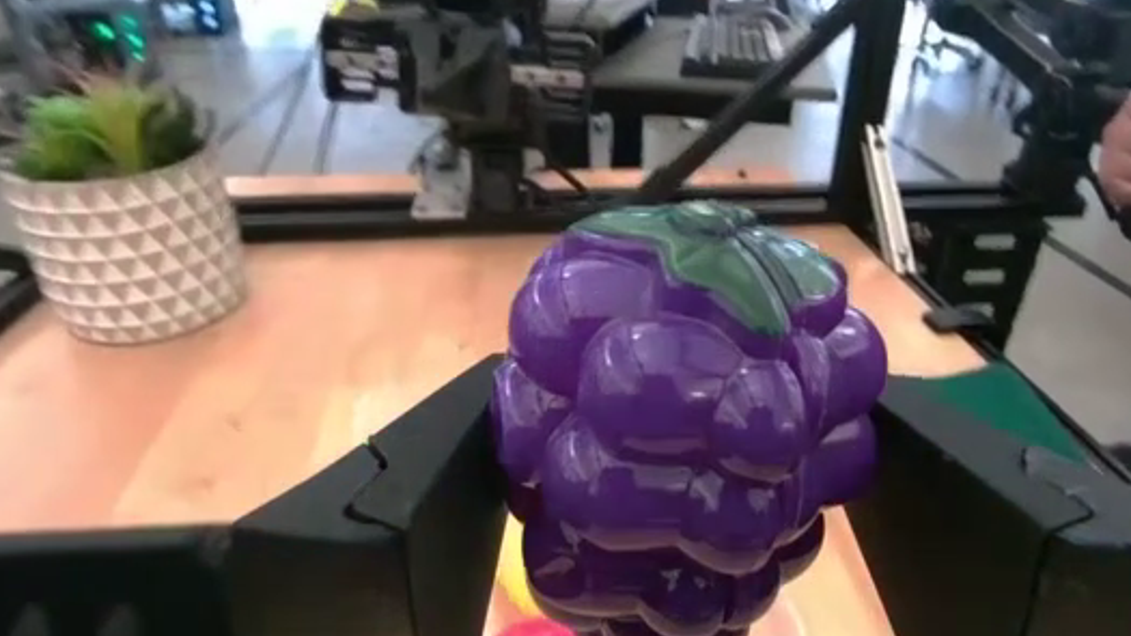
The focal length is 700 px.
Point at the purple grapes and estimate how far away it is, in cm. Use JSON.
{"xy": [681, 440], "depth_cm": 7.3}
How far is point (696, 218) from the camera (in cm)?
9.2
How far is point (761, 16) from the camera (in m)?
1.339
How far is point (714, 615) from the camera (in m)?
0.081
